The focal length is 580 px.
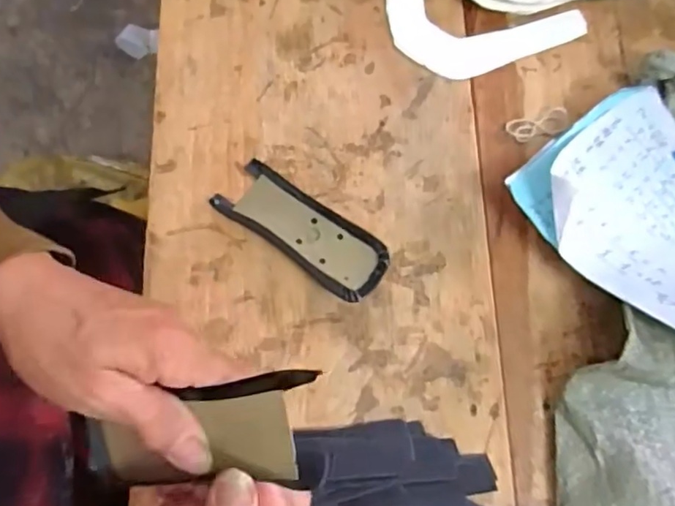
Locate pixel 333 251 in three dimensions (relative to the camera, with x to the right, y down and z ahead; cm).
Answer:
(-0.4, -0.2, 39.1)

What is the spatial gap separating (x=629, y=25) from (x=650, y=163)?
12.0 centimetres

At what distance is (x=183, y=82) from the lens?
40.9cm

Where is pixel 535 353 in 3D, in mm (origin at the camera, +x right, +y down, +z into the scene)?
(129, 64, 411)

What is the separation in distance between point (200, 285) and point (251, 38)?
0.189 metres

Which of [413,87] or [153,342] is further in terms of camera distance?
[413,87]

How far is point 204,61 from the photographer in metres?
0.415

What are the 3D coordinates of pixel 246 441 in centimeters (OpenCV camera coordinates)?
(-4.1, 8.2, 26.5)

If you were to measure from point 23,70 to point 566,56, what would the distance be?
3.540ft

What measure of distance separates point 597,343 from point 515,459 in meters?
0.094

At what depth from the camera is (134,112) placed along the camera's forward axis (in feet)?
3.724

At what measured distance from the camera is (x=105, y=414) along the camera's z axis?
249mm

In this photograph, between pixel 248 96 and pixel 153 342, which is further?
pixel 248 96

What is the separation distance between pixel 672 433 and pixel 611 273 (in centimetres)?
10.5

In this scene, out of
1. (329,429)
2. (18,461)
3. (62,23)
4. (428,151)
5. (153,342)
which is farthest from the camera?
(62,23)

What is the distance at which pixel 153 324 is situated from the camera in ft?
0.853

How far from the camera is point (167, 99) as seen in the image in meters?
0.403

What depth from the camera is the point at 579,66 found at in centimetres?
45.3

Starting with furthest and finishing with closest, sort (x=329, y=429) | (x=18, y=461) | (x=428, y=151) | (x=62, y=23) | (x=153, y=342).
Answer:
1. (x=62, y=23)
2. (x=428, y=151)
3. (x=329, y=429)
4. (x=18, y=461)
5. (x=153, y=342)

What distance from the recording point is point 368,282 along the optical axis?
0.388 metres

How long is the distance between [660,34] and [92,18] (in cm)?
108.6

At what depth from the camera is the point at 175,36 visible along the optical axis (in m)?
0.413

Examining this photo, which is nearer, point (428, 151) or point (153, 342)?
point (153, 342)
